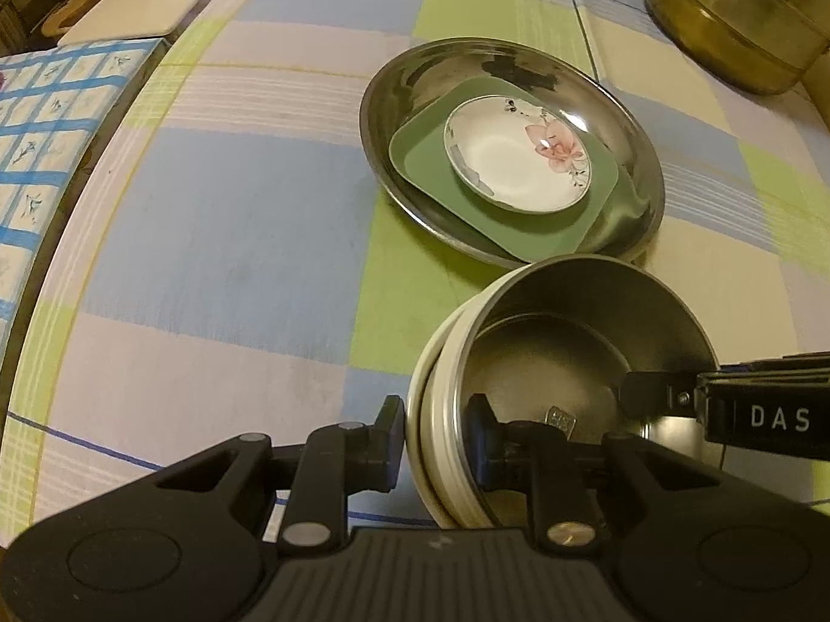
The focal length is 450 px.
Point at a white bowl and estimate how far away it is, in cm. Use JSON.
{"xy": [523, 159], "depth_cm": 31.0}
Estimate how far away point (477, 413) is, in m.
0.123
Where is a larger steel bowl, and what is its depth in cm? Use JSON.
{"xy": [425, 72], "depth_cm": 29.9}
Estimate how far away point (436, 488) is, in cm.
12.6
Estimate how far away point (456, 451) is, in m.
0.118
